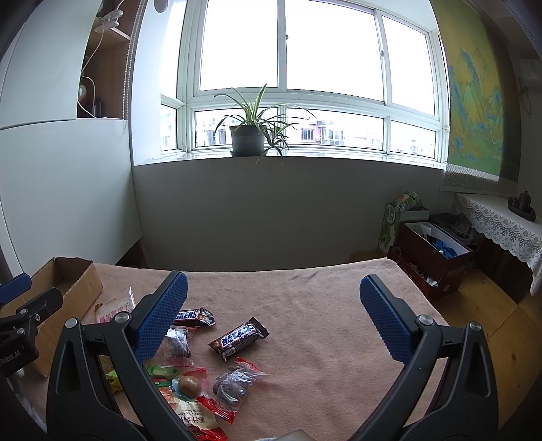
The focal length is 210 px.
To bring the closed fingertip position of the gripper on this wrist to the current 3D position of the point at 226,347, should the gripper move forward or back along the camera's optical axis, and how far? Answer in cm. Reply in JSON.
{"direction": "forward", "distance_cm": 8.6}

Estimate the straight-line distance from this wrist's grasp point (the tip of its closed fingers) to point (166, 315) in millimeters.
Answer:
71

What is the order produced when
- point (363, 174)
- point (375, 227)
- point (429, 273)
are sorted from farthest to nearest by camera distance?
point (375, 227), point (363, 174), point (429, 273)

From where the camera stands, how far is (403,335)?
5.8 centimetres

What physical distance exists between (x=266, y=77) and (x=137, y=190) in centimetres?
118.6

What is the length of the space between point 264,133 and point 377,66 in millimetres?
1530

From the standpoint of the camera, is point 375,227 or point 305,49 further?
point 305,49

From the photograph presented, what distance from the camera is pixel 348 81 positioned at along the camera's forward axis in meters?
1.341

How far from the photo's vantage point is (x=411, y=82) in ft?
4.248

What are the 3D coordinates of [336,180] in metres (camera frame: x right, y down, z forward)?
(0.257, -0.134, 0.798)

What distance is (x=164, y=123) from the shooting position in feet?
3.660

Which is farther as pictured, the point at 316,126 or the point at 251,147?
the point at 316,126

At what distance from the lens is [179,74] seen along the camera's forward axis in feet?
3.833

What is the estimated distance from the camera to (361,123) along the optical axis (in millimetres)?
1456

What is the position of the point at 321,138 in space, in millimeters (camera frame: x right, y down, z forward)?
(376, -575, 1484)

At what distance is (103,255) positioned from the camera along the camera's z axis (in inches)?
21.02

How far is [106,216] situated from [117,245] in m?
0.125

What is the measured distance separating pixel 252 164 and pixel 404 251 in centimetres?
70.0

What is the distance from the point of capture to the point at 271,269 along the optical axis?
2.997ft

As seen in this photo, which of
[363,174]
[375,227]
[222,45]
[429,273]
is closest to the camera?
[429,273]

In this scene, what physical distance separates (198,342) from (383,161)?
889 millimetres

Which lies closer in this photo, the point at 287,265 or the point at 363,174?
the point at 363,174

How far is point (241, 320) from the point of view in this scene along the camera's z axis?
11.17 inches

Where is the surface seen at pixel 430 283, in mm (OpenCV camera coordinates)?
(537, 235, 527)

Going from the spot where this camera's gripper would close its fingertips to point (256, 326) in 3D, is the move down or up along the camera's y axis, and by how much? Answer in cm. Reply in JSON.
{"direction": "down", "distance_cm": 11.9}

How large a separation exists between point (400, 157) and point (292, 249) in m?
1.239

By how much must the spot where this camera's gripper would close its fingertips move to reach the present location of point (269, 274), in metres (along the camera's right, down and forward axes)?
(-0.006, 0.080, 0.265)
